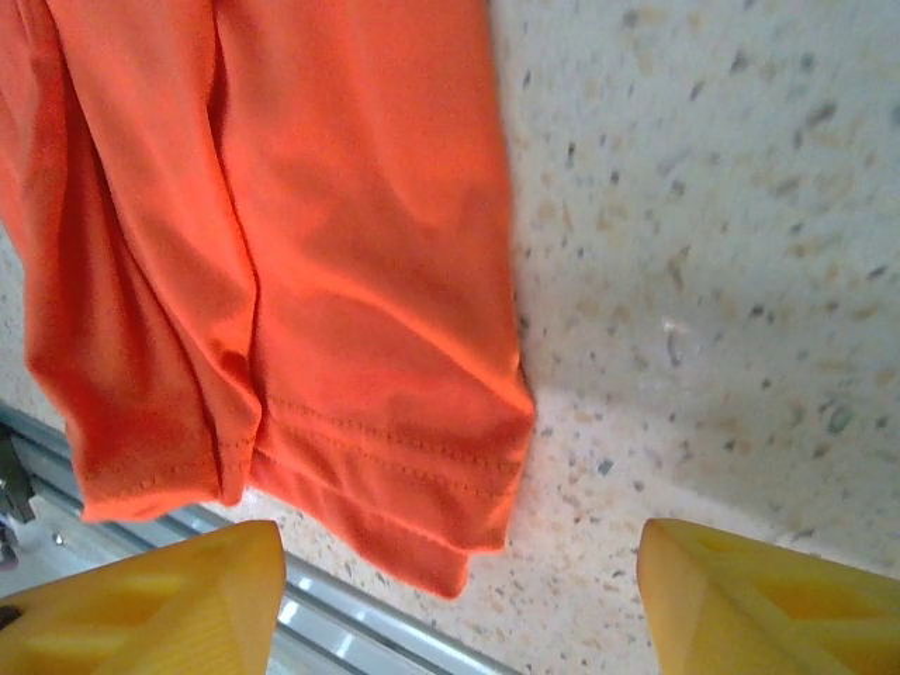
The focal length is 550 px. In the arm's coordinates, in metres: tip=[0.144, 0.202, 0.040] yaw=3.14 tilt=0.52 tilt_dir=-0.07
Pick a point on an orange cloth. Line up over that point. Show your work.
Orange cloth: pixel (255, 190)
Spot straight below the gripper: (523, 463)
Offset right in the picture ≈ -0.062 m
Offset up in the picture ≈ 0.052 m
Picture right, in the arm's axes = (cos(yaw), sin(yaw)) = (cos(3.14), sin(3.14)) = (-1.000, 0.002)
Picture up, in the arm's axes = (-sin(yaw), cos(yaw)) = (-0.002, -1.000)
Move = offset right × picture right + offset up × picture up = -0.062 × (-1.000, 0.002) + 0.052 × (-0.002, -1.000) = (0.062, -0.052) m
New position = tip + move = (0.144, 0.202) + (0.062, -0.052) = (0.206, 0.150) m
Length of the move = √(0.062² + (-0.052)²) = 0.081 m
Lined up before the move (within 0.02 m)? 0.081 ≥ 0.02, so no
